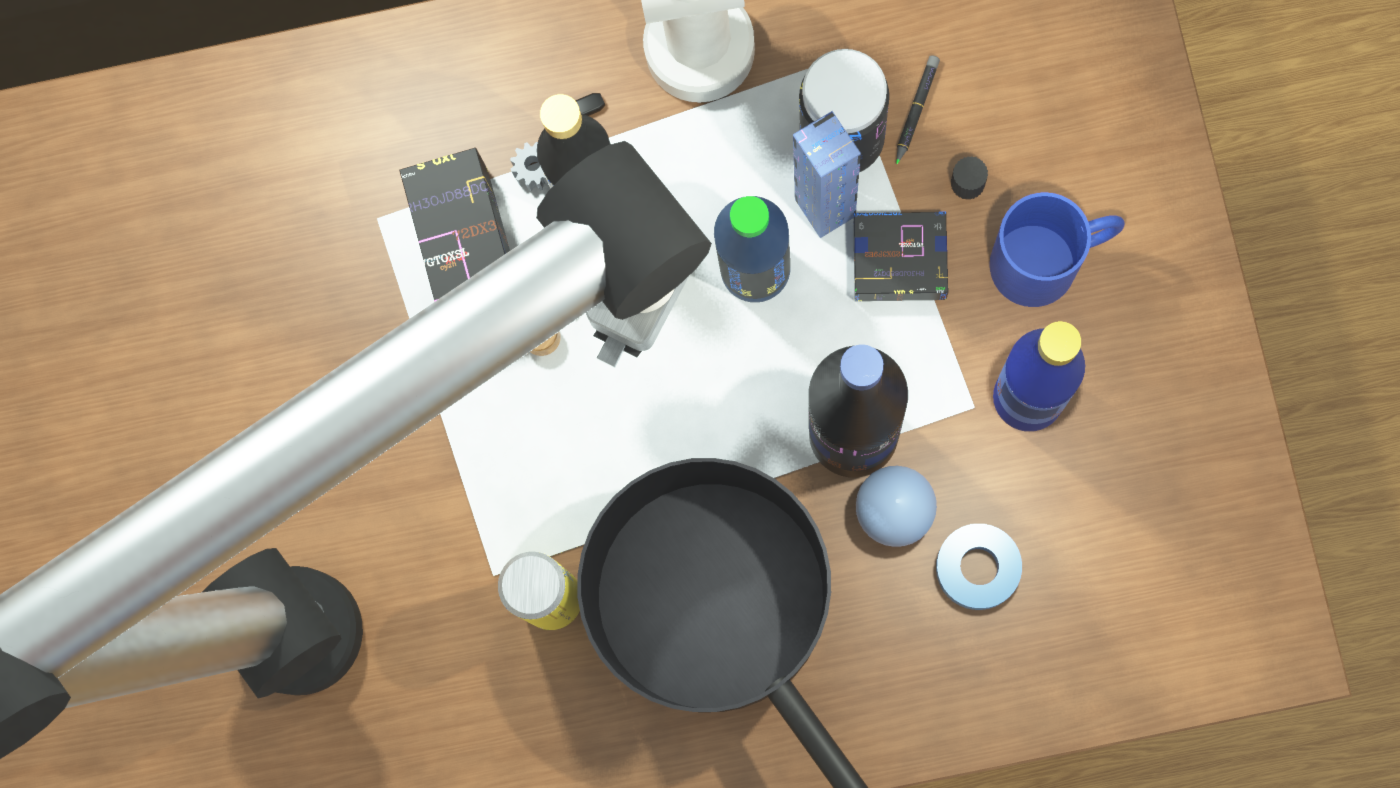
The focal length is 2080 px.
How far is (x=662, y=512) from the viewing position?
1.76 m

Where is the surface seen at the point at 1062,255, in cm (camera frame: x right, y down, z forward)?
(31.0, -11.8, 178.0)

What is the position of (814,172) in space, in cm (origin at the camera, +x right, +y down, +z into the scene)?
(8.9, -17.3, 162.6)

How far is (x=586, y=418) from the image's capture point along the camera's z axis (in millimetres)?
1779

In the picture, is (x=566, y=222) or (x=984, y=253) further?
(x=984, y=253)

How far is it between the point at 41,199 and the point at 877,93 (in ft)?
2.45

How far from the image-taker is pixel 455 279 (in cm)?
174.0

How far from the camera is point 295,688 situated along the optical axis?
1.72m

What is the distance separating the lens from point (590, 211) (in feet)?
4.44

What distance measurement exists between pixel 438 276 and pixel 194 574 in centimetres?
51.4

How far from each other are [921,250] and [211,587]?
2.115 feet

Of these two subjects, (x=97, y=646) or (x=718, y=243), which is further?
(x=718, y=243)

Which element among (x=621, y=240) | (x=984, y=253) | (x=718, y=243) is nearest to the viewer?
(x=621, y=240)

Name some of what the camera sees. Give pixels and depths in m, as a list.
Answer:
- ball (896, 506): 1.687 m
- bottle (856, 410): 1.537 m

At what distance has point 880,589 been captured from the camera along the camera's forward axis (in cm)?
174.2

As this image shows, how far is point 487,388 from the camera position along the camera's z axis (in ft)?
5.87

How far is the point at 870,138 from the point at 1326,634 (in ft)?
1.82

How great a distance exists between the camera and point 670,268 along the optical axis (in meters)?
1.37
